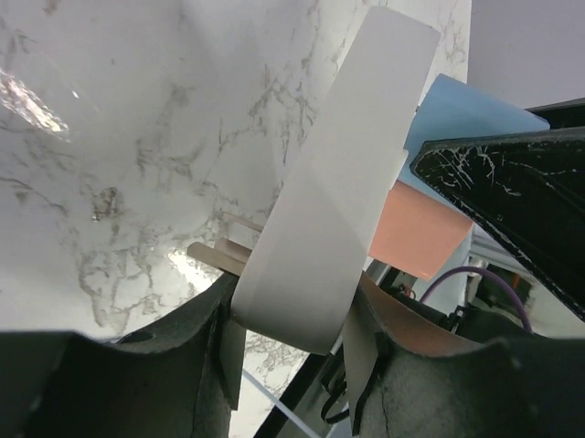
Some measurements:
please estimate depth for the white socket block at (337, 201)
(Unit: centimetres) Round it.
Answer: 11cm.
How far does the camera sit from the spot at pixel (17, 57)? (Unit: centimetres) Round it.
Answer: 10cm.
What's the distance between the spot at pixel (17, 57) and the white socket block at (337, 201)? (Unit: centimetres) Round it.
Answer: 10cm.
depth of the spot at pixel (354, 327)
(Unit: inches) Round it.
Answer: 4in.
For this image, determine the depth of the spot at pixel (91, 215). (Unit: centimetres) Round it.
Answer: 13cm.
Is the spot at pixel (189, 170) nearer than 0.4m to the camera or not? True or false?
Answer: True.
